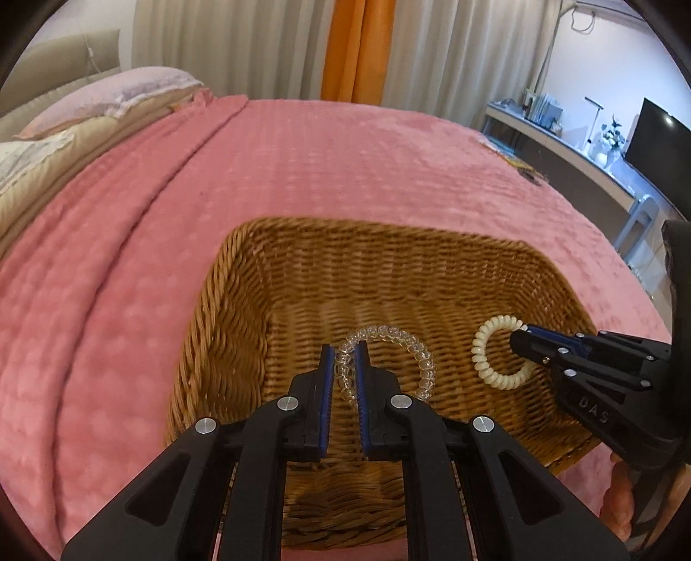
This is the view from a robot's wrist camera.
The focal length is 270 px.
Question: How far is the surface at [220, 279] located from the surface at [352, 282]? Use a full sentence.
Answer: In the real scene, the surface at [220, 279] and the surface at [352, 282] are separated by 10.1 centimetres, point to point.

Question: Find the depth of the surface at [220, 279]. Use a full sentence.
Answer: In camera coordinates, the surface at [220, 279] has a depth of 13.7 centimetres.

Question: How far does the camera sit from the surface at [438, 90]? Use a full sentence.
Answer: The distance from the camera to the surface at [438, 90] is 144.0 centimetres.

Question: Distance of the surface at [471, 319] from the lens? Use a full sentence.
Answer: From where the picture was taken, the surface at [471, 319] is about 20.8 centimetres away.

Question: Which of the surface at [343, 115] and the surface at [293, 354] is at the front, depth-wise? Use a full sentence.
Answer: When the surface at [343, 115] and the surface at [293, 354] are compared by distance to the camera, the closer is the surface at [293, 354].

